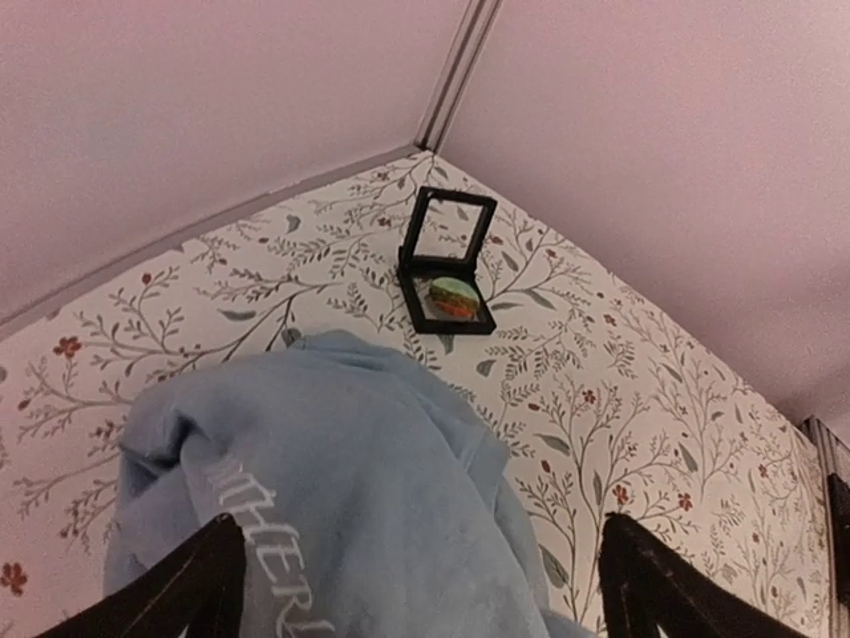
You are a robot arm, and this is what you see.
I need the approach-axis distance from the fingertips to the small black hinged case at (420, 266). 0.300 m
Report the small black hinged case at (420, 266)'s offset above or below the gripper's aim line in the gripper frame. down 0.042 m
